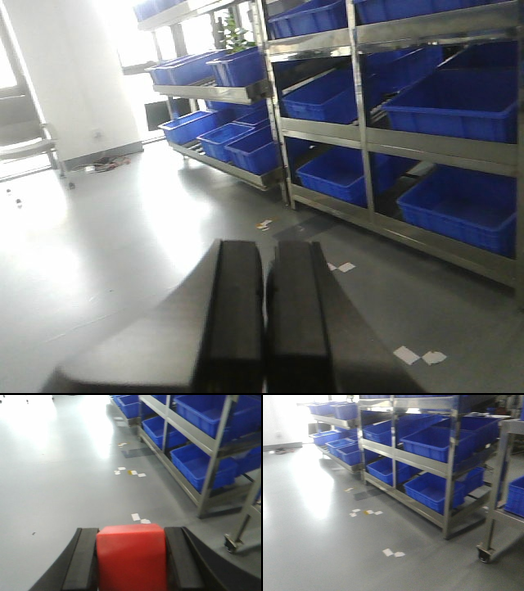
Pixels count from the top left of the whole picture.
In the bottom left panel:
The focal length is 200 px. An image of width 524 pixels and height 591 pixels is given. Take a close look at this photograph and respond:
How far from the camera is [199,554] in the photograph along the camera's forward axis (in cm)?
8.4

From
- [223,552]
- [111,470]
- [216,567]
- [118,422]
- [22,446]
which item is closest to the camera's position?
[216,567]

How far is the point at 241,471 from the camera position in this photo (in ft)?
4.788

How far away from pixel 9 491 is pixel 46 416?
1.858 metres

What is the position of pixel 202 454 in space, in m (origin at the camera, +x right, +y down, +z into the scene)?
(0.630, -0.281, 1.776)

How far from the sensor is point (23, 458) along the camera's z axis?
6.850 ft

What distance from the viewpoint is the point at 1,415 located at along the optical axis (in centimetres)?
310.4

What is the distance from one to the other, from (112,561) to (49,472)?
195.7 cm

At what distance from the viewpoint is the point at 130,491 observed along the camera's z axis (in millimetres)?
1704

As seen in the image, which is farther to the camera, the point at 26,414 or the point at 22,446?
the point at 26,414

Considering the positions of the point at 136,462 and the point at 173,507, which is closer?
the point at 173,507

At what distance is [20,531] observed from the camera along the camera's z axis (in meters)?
1.350

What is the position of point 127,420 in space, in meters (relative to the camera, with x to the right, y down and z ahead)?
(-0.034, -0.788, 2.443)

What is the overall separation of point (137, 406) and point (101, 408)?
129.2 centimetres

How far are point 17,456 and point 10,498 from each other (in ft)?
2.256

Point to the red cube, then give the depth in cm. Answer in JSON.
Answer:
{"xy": [130, 556], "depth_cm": 9.8}

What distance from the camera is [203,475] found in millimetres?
1589

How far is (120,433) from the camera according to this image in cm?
263.4
